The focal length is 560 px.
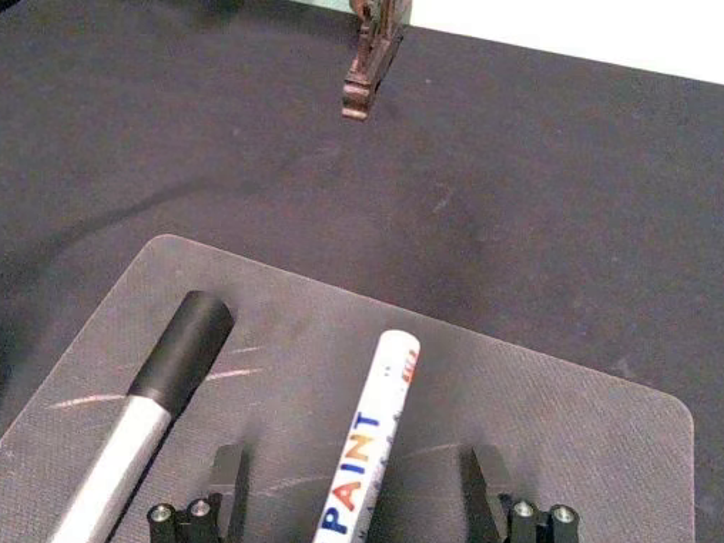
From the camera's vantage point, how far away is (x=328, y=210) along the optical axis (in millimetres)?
261

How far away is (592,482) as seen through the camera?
192 millimetres

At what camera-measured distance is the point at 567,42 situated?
335 millimetres

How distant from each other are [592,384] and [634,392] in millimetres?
16

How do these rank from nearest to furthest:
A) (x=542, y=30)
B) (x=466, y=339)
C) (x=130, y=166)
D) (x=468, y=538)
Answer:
(x=468, y=538) < (x=466, y=339) < (x=130, y=166) < (x=542, y=30)

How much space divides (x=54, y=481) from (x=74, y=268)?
9.2 centimetres

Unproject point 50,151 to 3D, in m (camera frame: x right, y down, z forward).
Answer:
(-0.159, -0.061, 0.278)

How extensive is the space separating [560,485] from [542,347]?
53 millimetres

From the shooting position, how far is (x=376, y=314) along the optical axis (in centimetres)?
22.8

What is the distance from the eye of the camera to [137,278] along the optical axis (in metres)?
0.23

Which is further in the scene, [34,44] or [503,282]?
[34,44]

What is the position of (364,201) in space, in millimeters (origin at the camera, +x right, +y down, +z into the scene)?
(1, -33, 265)

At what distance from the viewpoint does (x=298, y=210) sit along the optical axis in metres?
0.26

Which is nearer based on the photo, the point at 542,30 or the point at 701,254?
the point at 701,254

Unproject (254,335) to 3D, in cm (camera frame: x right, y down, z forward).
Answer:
(-4.3, 2.5, 21.9)

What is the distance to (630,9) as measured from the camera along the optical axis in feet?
1.02

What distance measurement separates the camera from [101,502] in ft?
0.55

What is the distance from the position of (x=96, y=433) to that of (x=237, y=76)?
0.21m

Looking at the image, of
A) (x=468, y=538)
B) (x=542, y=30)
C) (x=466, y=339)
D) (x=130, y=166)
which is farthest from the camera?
(x=542, y=30)

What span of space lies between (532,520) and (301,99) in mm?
242

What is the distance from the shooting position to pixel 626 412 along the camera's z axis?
0.21 metres

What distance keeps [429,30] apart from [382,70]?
0.215 ft
